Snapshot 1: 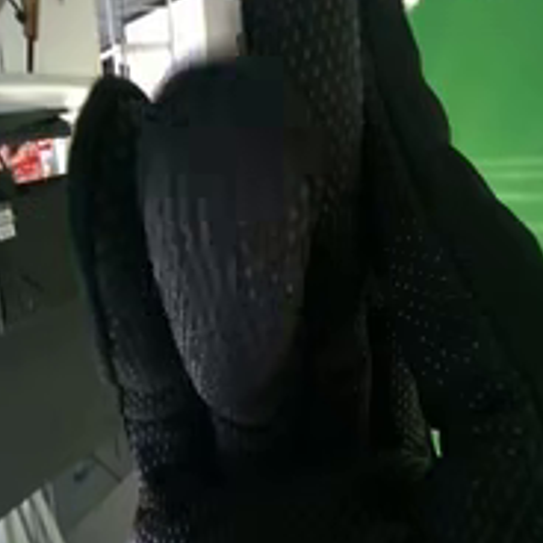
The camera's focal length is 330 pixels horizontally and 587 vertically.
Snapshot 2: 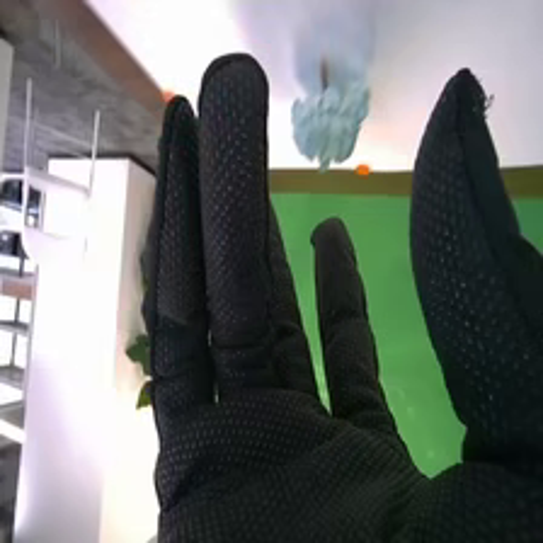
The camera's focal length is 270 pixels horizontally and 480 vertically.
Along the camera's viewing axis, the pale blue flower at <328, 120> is 5.8 inches out.
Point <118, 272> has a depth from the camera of 101.2 inches.
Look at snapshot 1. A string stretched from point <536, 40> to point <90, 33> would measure 82.4 inches.
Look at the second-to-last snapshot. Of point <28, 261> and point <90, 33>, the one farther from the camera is point <90, 33>.
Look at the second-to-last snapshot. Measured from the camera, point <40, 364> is 28.2 inches away.
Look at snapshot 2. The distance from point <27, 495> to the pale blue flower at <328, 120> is 141.1 inches.
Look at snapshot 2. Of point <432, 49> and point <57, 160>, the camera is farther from point <57, 160>.
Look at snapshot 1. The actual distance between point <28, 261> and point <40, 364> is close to 4.9 inches.
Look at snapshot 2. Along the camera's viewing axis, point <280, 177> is 11.5 inches out.
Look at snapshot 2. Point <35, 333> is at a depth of 105.5 inches.
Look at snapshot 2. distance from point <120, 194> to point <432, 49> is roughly 116.6 inches
